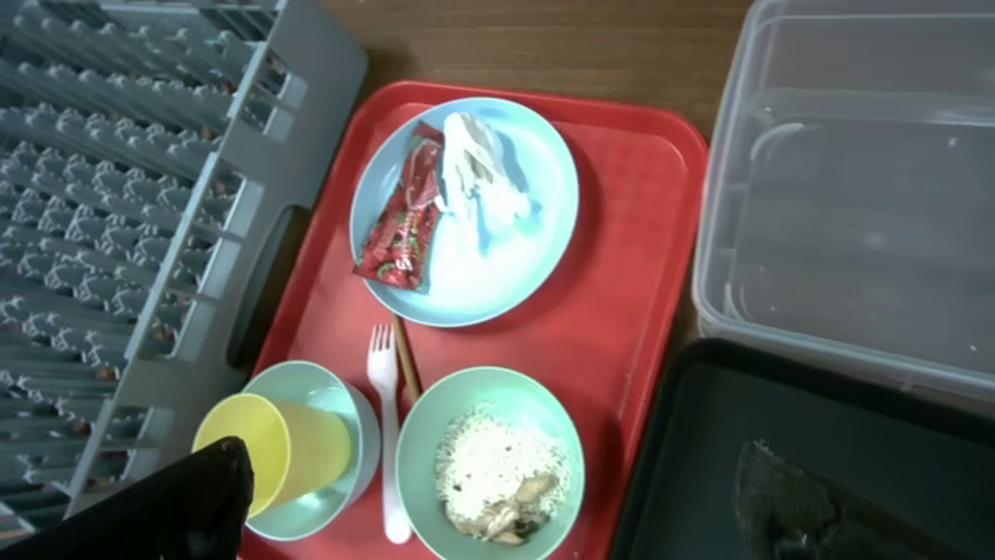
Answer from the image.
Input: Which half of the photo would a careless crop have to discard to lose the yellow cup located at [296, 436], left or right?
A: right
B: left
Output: B
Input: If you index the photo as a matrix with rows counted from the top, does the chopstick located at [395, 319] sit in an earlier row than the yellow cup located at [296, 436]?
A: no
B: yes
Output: B
